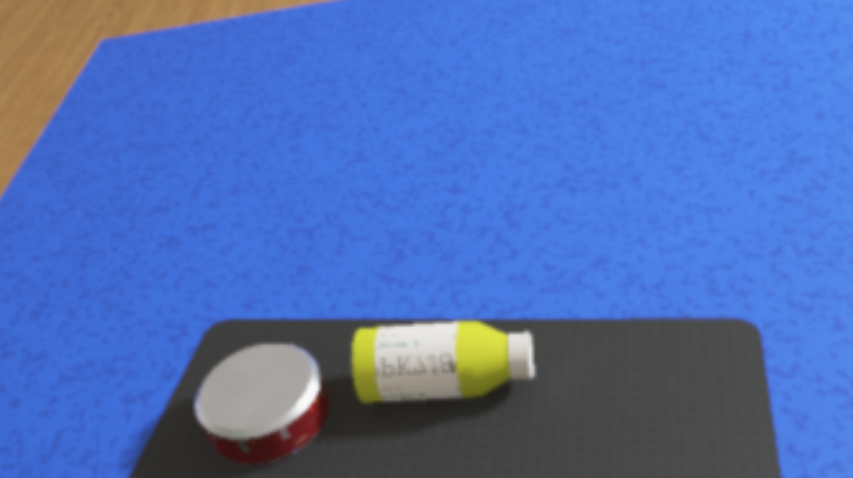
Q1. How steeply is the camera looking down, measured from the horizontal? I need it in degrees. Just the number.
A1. 36

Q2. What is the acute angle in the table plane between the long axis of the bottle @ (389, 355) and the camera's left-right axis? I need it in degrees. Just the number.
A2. 5

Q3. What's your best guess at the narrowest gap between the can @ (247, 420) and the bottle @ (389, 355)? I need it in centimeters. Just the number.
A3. 2.5

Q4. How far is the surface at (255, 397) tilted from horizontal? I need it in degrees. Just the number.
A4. 0

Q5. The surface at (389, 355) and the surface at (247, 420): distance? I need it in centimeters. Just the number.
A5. 9.9

